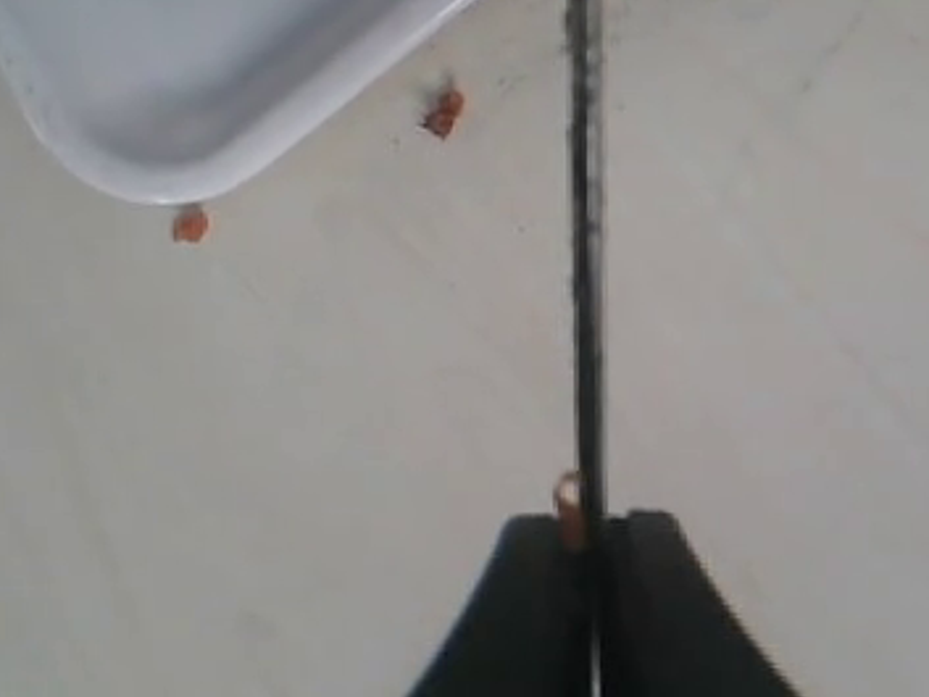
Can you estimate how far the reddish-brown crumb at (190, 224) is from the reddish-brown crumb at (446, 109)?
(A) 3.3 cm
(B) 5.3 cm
B
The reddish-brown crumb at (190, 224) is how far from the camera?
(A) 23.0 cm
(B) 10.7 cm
A
